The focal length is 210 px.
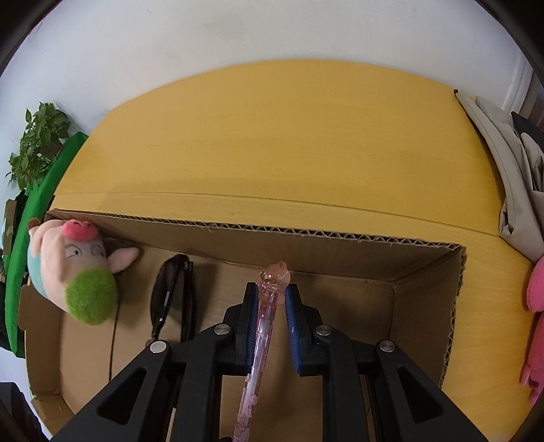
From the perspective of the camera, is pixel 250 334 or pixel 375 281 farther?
pixel 375 281

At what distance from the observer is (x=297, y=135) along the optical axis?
0.232 m

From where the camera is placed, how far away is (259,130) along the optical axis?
24.9 cm

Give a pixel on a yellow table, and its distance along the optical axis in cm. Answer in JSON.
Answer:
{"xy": [272, 136], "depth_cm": 23.9}

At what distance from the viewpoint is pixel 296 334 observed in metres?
0.076

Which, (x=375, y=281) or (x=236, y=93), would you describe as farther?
(x=236, y=93)

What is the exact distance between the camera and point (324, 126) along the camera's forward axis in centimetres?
23.1

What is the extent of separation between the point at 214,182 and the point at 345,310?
18.7 centimetres

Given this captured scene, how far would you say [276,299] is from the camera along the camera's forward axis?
4.83 inches

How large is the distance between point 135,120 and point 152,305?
18.47 inches

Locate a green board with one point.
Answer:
(20, 270)

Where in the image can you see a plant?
(37, 143)

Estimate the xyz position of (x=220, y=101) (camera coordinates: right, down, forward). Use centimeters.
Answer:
(-8.5, -23.3, 30.6)

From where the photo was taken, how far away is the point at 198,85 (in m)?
0.366

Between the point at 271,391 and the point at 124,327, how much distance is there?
0.543 feet

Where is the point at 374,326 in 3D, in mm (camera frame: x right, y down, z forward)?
(80, 69, 135)

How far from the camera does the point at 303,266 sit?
14.8cm

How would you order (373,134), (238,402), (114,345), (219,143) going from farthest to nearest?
(219,143) > (373,134) > (114,345) > (238,402)

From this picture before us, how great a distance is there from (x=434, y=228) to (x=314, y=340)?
0.550 feet

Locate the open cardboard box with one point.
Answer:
(340, 235)

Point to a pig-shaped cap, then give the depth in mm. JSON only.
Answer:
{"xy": [274, 274], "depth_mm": 127}

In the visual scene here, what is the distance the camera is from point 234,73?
13.93 inches
